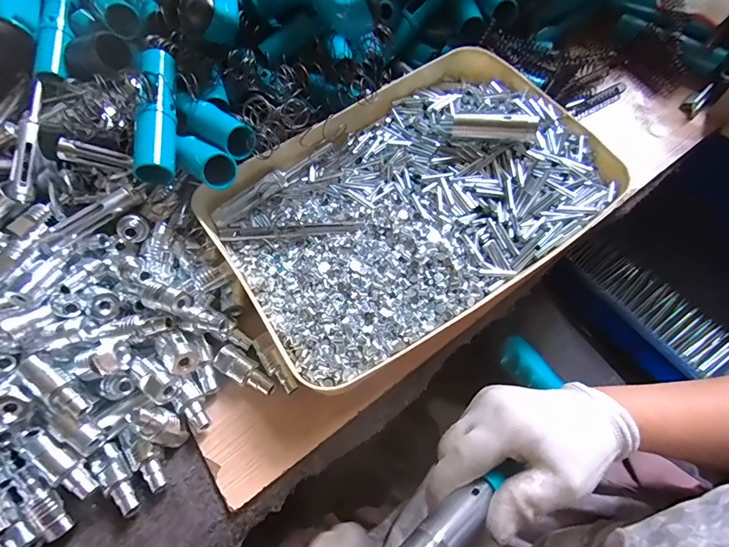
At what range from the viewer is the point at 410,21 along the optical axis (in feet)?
1.439

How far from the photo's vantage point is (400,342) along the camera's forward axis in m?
0.276

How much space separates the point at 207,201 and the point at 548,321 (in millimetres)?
420

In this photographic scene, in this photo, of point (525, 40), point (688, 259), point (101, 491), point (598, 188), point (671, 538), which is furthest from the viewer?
point (688, 259)

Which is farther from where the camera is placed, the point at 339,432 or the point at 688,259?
the point at 688,259

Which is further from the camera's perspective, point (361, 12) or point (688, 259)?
point (688, 259)

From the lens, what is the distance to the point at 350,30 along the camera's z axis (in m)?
0.353

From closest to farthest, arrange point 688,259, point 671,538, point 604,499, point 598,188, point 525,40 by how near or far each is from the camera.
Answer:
1. point 671,538
2. point 598,188
3. point 604,499
4. point 525,40
5. point 688,259

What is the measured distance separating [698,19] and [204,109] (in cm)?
53.3

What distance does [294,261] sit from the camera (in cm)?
32.0

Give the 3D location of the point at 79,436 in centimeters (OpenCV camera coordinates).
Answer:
(-19.7, 11.2, 26.7)

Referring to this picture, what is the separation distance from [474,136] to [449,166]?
0.107ft

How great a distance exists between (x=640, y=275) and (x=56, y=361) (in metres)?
0.757

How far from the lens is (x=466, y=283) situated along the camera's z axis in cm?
29.4

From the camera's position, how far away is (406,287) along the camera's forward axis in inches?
11.77

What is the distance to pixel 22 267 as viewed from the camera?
294 mm

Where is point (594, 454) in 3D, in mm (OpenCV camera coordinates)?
(149, 117, 250)

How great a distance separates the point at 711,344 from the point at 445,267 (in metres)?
0.532

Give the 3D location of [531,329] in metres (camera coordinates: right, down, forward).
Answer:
(0.211, 0.071, 0.489)

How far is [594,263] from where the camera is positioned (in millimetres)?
646

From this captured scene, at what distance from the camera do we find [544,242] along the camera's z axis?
307 mm

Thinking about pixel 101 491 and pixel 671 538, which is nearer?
pixel 671 538

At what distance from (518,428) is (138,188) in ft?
1.143
